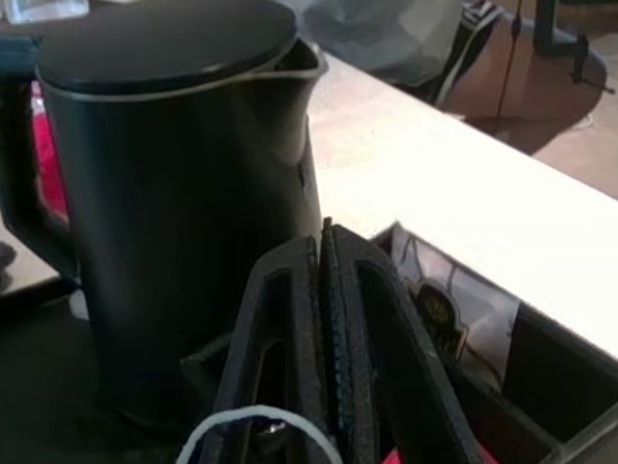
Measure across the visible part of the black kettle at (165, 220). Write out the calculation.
Real size ≈ 20.5 cm
Endpoints: (144, 2), (186, 423)
Apparent size = √((186 − 144)² + (423 − 2)²) = 423 px
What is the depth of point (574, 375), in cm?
31.3
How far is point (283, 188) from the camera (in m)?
0.392
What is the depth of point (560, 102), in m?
1.423
